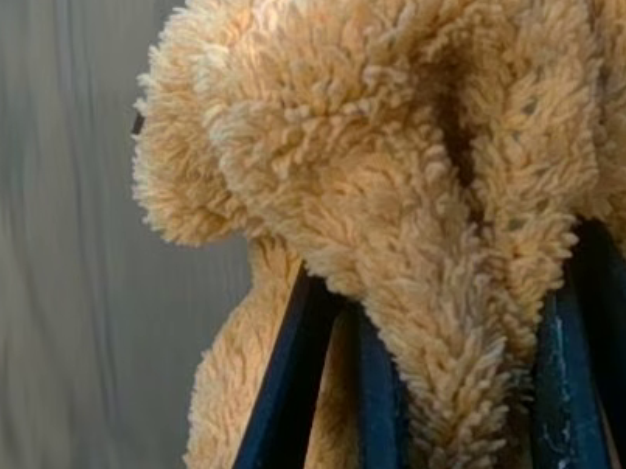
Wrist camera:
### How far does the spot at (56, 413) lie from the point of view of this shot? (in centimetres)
Approximately 50.8 cm.

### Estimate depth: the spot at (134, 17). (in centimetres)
Approximately 43.0 cm.

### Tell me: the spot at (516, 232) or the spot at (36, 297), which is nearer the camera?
The spot at (516, 232).

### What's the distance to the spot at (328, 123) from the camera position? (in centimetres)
Approximately 8.8 cm.

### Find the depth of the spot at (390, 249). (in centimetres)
Approximately 9.2 cm.

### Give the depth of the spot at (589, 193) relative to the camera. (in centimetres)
Approximately 9.9 cm.

